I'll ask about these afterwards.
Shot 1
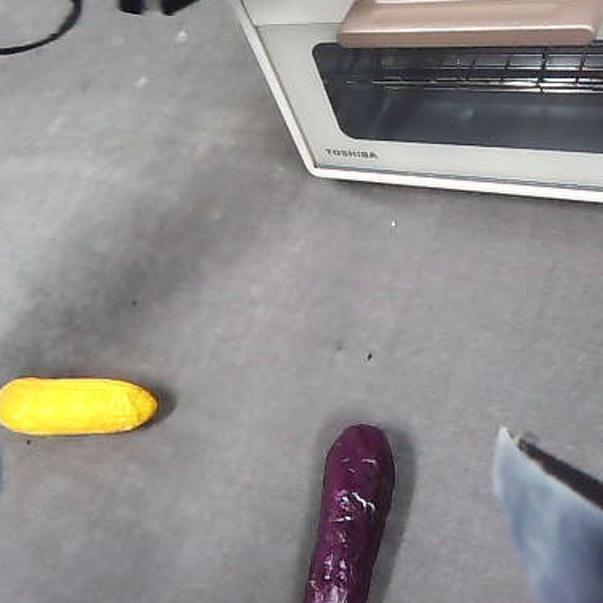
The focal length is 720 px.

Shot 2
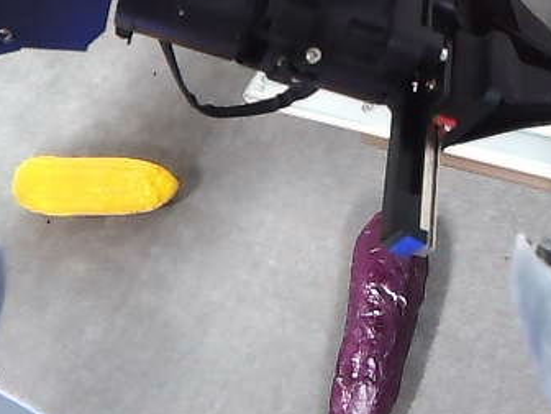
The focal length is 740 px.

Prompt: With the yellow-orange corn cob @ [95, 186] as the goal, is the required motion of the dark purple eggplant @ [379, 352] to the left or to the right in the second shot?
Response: Left

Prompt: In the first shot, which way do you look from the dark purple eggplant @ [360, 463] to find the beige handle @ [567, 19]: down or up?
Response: Up

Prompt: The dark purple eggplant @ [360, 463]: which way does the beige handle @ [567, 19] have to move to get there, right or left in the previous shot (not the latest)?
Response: Left

